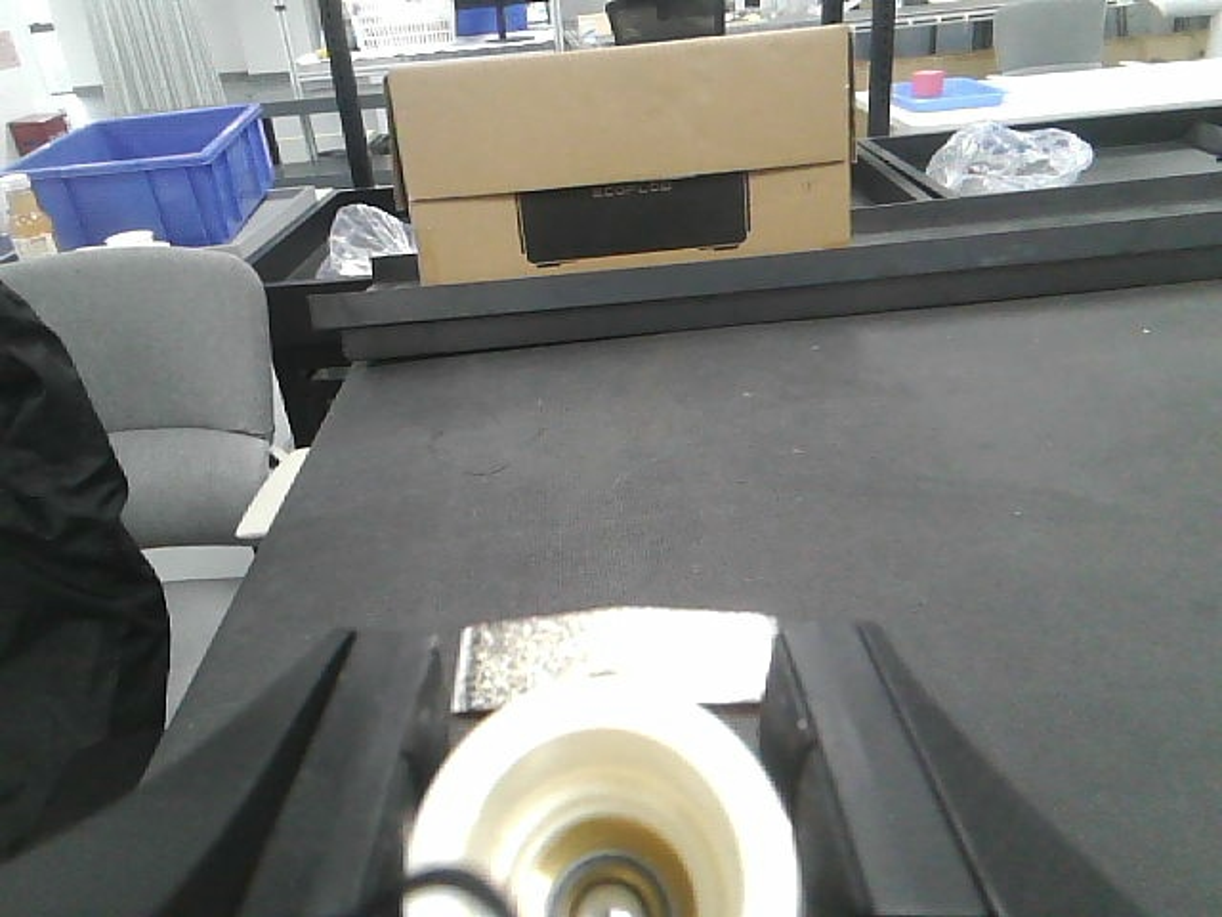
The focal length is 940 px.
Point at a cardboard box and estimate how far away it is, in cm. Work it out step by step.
Location: (623, 142)
Endpoints: (397, 177), (852, 135)
Apparent size = √((852 - 397)² + (177 - 135)²) = 457 px
Real size ≈ 46.5 cm
Depth = focal length · real size / apparent size = 940 · 46.5 / 457 = 95.6 cm
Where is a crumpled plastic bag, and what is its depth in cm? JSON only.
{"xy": [1003, 153], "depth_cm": 173.3}
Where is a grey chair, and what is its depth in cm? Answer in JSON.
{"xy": [146, 363], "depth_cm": 123.6}
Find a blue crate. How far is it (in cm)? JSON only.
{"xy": [146, 174], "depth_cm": 150.7}
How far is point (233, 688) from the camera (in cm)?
58.7
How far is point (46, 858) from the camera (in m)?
0.069
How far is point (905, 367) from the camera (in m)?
0.904
